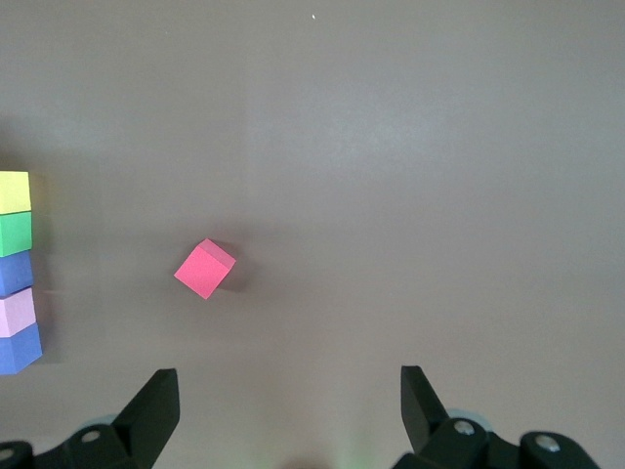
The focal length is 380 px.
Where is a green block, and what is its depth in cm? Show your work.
Pixel: (16, 225)
Opposite edges: (16, 213), (16, 252)
Span in pixels = 252 − 213 = 39 px
True span ≈ 5.9 cm
Depth = focal length × true span / span in pixels = 380 × 5.9 / 39 = 57.5 cm
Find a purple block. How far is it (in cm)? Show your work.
Pixel: (16, 271)
Opposite edges: (16, 253), (16, 291)
Span in pixels = 291 − 253 = 38 px
True span ≈ 5.9 cm
Depth = focal length × true span / span in pixels = 380 × 5.9 / 38 = 59.0 cm
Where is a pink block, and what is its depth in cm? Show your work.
Pixel: (207, 266)
Opposite edges: (190, 287), (220, 248)
Span in pixels = √((220 − 190)² + (287 − 248)²) = 49 px
True span ≈ 7.6 cm
Depth = focal length × true span / span in pixels = 380 × 7.6 / 49 = 58.9 cm
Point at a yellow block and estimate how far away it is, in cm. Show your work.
Pixel: (14, 181)
Opposite edges: (15, 172), (15, 212)
Span in pixels = 212 − 172 = 40 px
True span ≈ 6.0 cm
Depth = focal length × true span / span in pixels = 380 × 6.0 / 40 = 57.0 cm
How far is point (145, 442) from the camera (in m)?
0.122
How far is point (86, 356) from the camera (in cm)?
63.7
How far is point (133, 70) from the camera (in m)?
0.565
